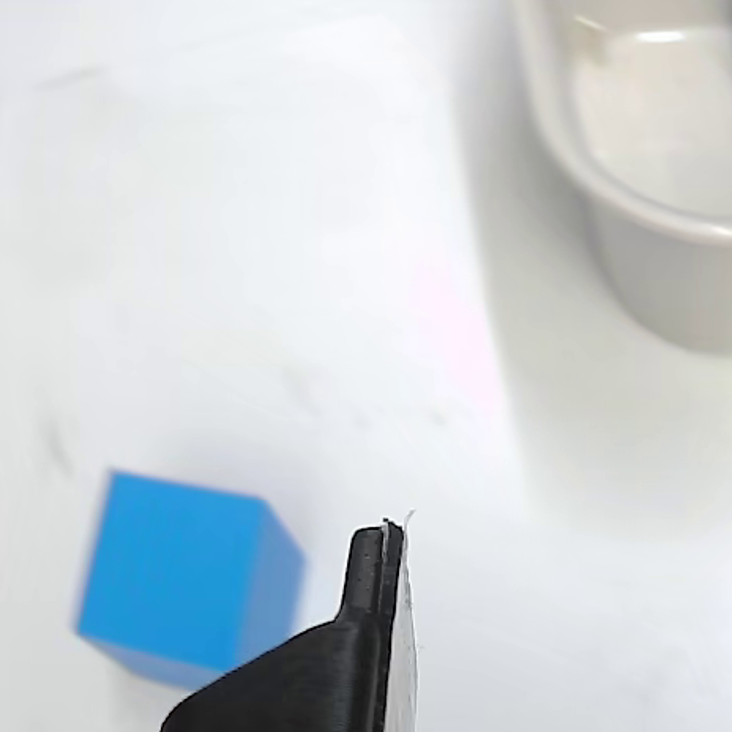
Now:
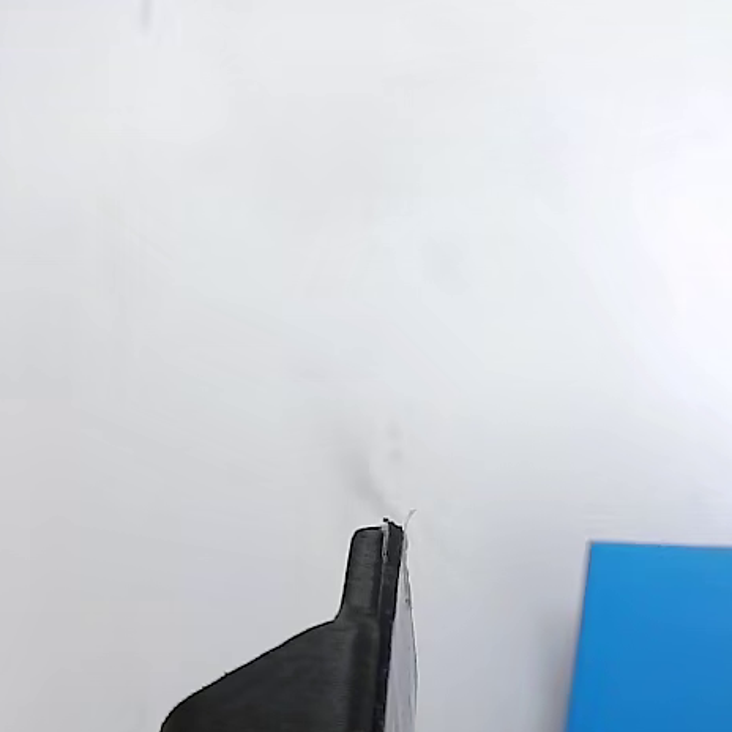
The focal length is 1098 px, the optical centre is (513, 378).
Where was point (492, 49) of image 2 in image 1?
[193, 177]
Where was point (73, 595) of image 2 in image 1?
out of view
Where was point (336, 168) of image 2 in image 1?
[90, 246]
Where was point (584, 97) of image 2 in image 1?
[237, 214]
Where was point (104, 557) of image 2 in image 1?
out of view
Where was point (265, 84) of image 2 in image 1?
[63, 185]
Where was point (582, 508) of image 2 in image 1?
[173, 463]
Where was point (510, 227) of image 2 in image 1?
[174, 294]
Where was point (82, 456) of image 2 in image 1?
out of view
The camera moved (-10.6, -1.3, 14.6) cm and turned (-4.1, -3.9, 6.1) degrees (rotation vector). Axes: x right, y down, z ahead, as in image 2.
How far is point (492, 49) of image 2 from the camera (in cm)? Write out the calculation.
In image 1: (193, 177)
Lens distortion: too large to triangulate
Depth ≈ 27.6 cm
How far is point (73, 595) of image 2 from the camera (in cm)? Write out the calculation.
In image 1: out of view, so can't triangulate
Depth ≈ 23.5 cm
